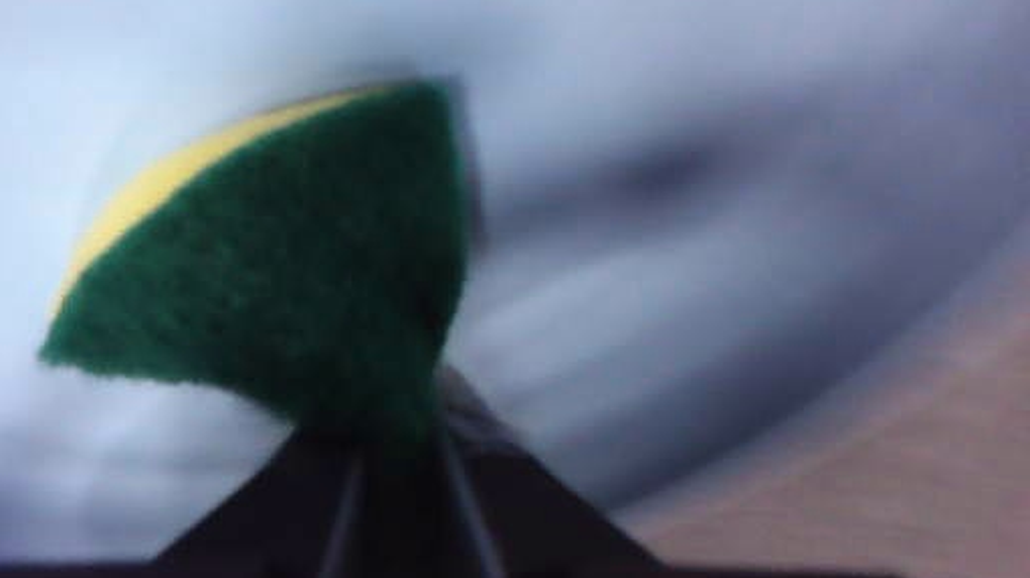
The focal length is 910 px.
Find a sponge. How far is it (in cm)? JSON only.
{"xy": [277, 265], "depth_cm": 13.8}
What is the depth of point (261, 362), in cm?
13.3
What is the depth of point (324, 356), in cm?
13.0
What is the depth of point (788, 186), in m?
0.174
